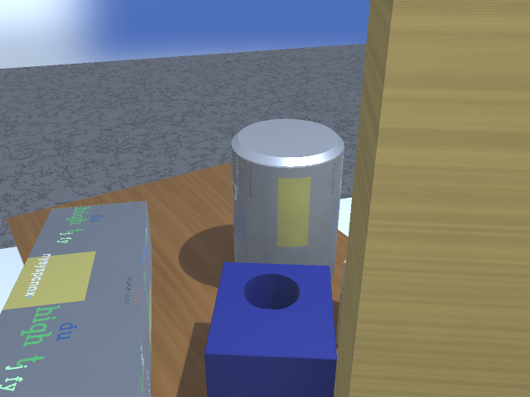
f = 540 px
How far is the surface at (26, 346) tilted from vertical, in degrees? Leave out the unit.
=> 82
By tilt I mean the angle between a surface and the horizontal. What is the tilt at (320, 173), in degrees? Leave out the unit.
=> 90
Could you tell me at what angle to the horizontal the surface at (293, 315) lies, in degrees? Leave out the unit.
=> 0
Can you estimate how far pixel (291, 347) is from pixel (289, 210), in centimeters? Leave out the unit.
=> 10
